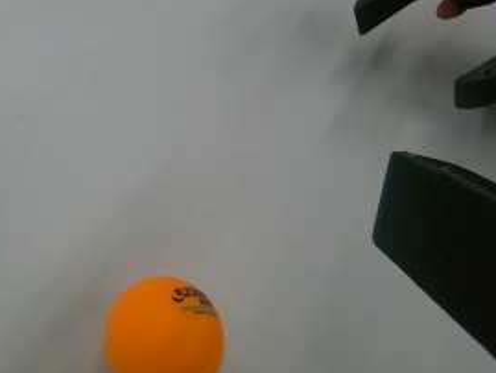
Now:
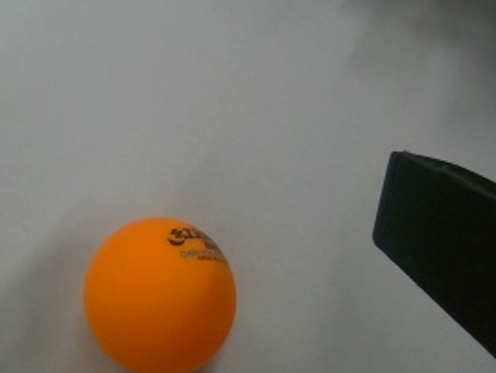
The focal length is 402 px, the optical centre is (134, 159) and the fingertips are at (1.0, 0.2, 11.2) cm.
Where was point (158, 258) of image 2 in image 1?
[162, 311]
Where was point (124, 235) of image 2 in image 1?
[137, 291]
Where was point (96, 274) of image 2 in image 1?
[113, 321]
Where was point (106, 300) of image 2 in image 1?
[120, 343]
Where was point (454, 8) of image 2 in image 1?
[423, 85]
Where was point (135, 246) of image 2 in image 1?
[146, 301]
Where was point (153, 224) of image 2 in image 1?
[160, 282]
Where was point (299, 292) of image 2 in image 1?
[280, 340]
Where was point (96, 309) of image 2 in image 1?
[113, 350]
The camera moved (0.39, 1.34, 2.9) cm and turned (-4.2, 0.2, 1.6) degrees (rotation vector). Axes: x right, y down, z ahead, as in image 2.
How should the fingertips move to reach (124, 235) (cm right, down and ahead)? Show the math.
In image 1: (137, 291)
Lens distortion: small
Without the rotation = (137, 291) rotated by (4.2, -0.2, -1.6) degrees = (139, 259)
Shift in y = 259 - 235 = 24 px
Pixels from centre = 259 - 159 = 100 px
Depth = (focal length * move down - pixels from centre * move ahead) / shift = (402 * 1.34 - 100 * 2.9) / 24 = (538.68 - 290) / 24 = 248.68 / 24 = 10.4 cm
Right of the camera = (x - centre x) * depth / focal length = (124 - 134) * 10.4 / 402 = -0.3 cm
Down from the camera = (y - centre y) * depth / focal length = (235 - 159) * 10.4 / 402 = 2.0 cm
From the fingertips = (right, down, depth) - fingertips = (-0.3, 2.0, 10.4) - (1.0, 0.2, 11.2) = (-1.3, 1.8, -0.8) cm
Between the fingers? maybe
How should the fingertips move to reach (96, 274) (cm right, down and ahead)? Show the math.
In image 1: (113, 321)
Lens distortion: small
Without the rotation = (113, 321) rotated by (4.2, -0.2, -1.6) degrees = (116, 288)
Shift in x = 116 - 96 = 20 px
Pixels from centre = 116 - 134 = -18 px
Depth = (focal length * move right - pixels from centre * move ahead) / shift = (402 * 0.39 - (-18) * 2.9) / 20 = (156.78 - (-52.2)) / 20 = 208.98 / 20 = 10.4 cm
Right of the camera = (x - centre x) * depth / focal length = (96 - 134) * 10.4 / 402 = -1.0 cm
Down from the camera = (y - centre y) * depth / focal length = (274 - 159) * 10.4 / 402 = 3.0 cm
From the fingertips = (right, down, depth) - fingertips = (-1.0, 3.0, 10.4) - (1.0, 0.2, 11.2) = (-2.0, 2.8, -0.8) cm
Between the fingers? no
